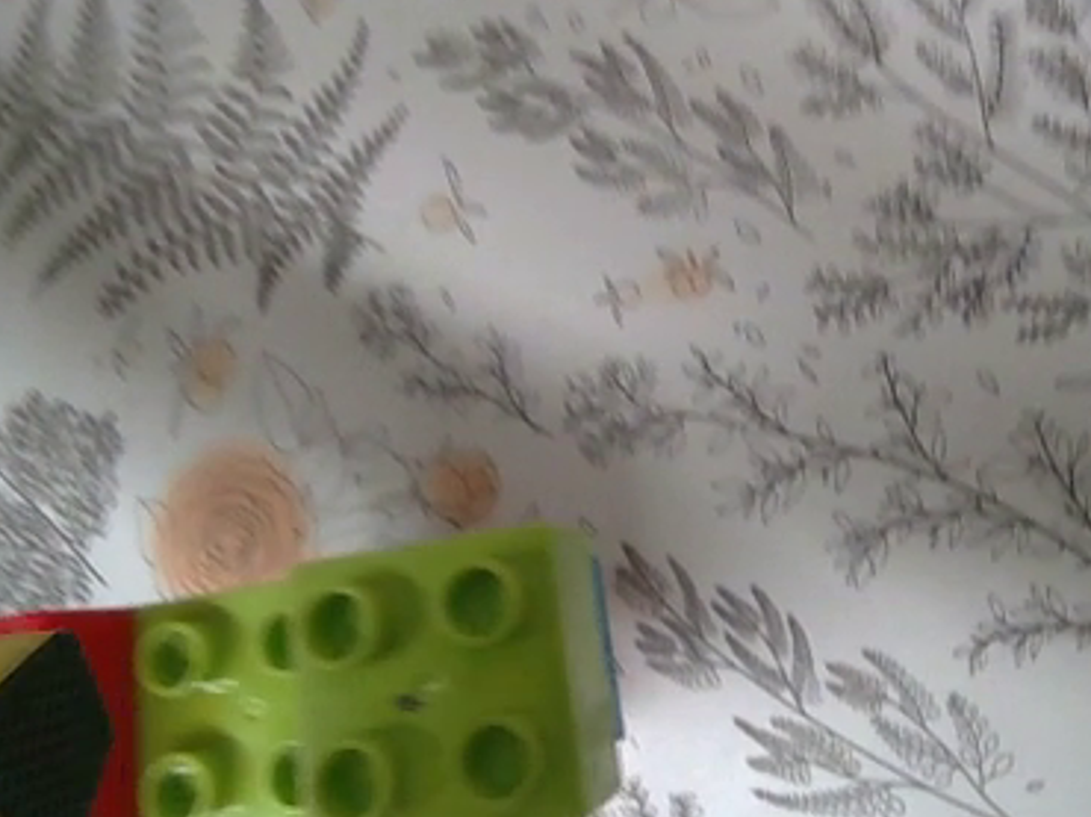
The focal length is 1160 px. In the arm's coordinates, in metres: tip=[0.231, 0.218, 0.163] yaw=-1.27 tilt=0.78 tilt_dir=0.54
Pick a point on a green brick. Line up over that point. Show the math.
Green brick: at (458, 715)
Spot straight below the gripper: (827, 644)
Offset right in the image ≈ -0.027 m
Offset up in the image ≈ -0.004 m
Image right, in the arm's axes = (cos(yaw), sin(yaw)) = (cos(-1.27), sin(-1.27)) = (0.296, -0.955)
Image up, in the arm's axes = (-sin(yaw), cos(yaw)) = (0.955, 0.296)
Move = offset right * image right + offset up * image up = -0.027 * (0.296, -0.955) + (-0.004) * (0.955, 0.296) = (-0.012, 0.025) m
New position = tip + move = (0.231, 0.218) + (-0.012, 0.025) = (0.219, 0.243) m
Distance to move = sqrt((-0.012)^2 + 0.025^2) = 0.028 m
Lined up already (within 0.02 m)? 0.028 >= 0.02, so no
